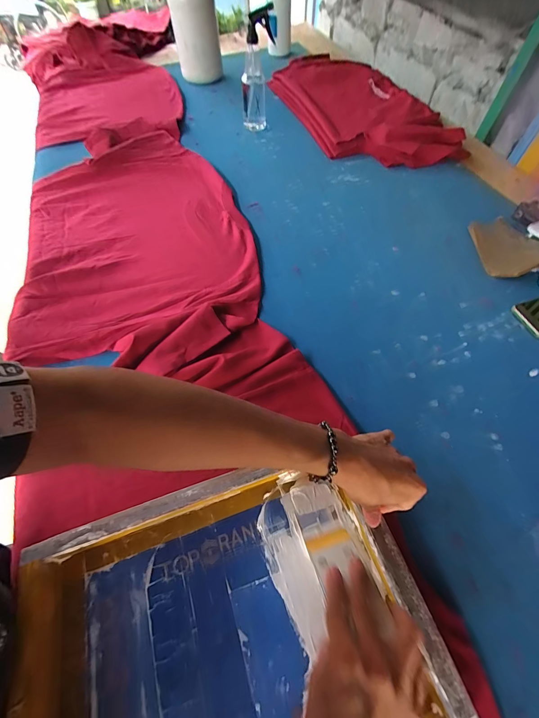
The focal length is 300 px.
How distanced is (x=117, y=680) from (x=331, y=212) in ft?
2.757

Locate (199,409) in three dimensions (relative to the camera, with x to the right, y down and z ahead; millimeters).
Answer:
(-54, 39, 230)

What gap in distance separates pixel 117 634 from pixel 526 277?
0.853m

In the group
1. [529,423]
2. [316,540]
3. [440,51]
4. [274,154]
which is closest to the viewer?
[316,540]

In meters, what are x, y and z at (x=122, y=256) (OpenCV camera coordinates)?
(-0.310, -0.216, 0.623)

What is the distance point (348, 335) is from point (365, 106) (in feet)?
2.865

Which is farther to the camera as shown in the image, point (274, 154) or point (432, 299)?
point (274, 154)

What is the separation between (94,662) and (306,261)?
66.3cm

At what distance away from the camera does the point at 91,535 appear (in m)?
0.340

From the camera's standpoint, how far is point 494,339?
1.702 feet

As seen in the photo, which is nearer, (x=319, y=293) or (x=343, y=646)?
(x=343, y=646)

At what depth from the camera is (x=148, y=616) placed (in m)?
0.331

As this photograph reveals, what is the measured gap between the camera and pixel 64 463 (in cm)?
20.1

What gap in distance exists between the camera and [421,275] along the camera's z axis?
0.597m

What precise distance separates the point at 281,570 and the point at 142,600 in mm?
162

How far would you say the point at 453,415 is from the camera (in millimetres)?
451

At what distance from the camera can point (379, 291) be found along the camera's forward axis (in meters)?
0.583

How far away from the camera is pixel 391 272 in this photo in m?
0.605

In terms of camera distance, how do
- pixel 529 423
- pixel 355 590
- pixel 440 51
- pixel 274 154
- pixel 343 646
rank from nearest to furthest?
1. pixel 343 646
2. pixel 355 590
3. pixel 529 423
4. pixel 274 154
5. pixel 440 51

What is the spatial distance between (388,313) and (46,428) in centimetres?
53.4

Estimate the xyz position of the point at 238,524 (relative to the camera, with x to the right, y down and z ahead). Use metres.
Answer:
(-0.039, 0.211, 0.377)

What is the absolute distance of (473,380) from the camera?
480 millimetres

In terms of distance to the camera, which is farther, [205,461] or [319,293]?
[319,293]
